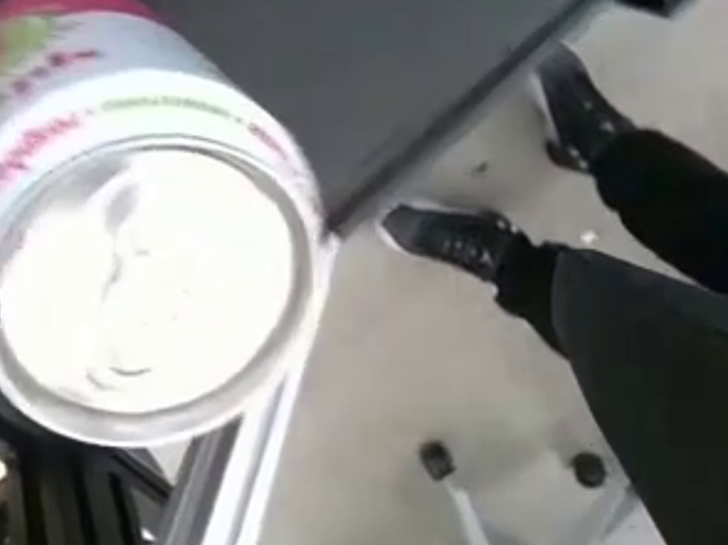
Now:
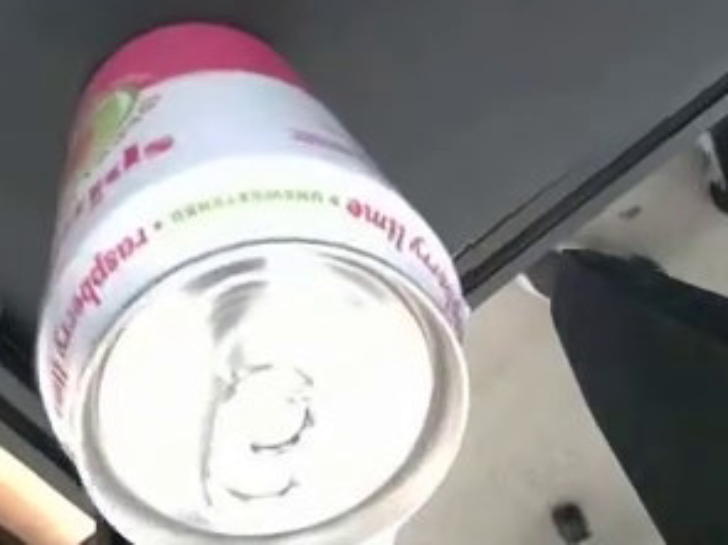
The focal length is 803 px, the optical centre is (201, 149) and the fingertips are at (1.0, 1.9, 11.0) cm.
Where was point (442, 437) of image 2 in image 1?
[302, 318]
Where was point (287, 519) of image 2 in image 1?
[161, 398]
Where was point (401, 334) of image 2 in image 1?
[266, 221]
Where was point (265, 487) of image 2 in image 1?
[144, 363]
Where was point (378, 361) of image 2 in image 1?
[248, 246]
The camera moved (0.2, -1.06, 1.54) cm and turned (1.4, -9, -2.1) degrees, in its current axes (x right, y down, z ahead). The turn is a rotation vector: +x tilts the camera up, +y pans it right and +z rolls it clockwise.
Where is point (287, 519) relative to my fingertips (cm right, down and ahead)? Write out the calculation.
In image 1: (161, 398)
Lens distortion: small
Without the rotation = (161, 398) rotated by (-1.4, 9, 2.1) degrees = (278, 421)
Parallax in y = 421 - 519 = -98 px
Pixels from centre = 421 - 149 = 272 px
Depth = (focal length * move down - pixels from centre * move ahead) / parallax = (803 * (-1.06) - 272 * 1.54) / (-98) = (-851.18 - 418.88) / (-98) = -1270.06 / (-98) = 13.0 cm
Right of the camera = (x - centre x) * depth / focal length = (287 - 201) * 13.0 / 803 = 1.4 cm
Down from the camera = (y - centre y) * depth / focal length = (519 - 149) * 13.0 / 803 = 6.0 cm
Offset = (right, down, depth) - fingertips = (1.4, 6.0, 13.0) - (1.0, 1.9, 11.0) = (0.4, 4.1, 2.0) cm
Between the fingers? no
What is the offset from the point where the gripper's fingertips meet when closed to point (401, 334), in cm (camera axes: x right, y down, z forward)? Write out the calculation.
In image 1: (266, 221)
Lens distortion: small
Without the rotation = (266, 221) rotated by (-1.4, 9, 2.1) degrees = (393, 248)
Parallax in y = 248 - 334 = -86 px
Pixels from centre = 248 - 149 = 99 px
Depth = (focal length * move down - pixels from centre * move ahead) / parallax = (803 * (-1.06) - 99 * 1.54) / (-86) = (-851.18 - 152.46) / (-86) = -1003.64 / (-86) = 11.7 cm
Right of the camera = (x - centre x) * depth / focal length = (401 - 201) * 11.7 / 803 = 2.9 cm
Down from the camera = (y - centre y) * depth / focal length = (334 - 149) * 11.7 / 803 = 2.7 cm
Offset = (right, down, depth) - fingertips = (2.9, 2.7, 11.7) - (1.0, 1.9, 11.0) = (1.9, 0.8, 0.7) cm
Between the fingers? yes
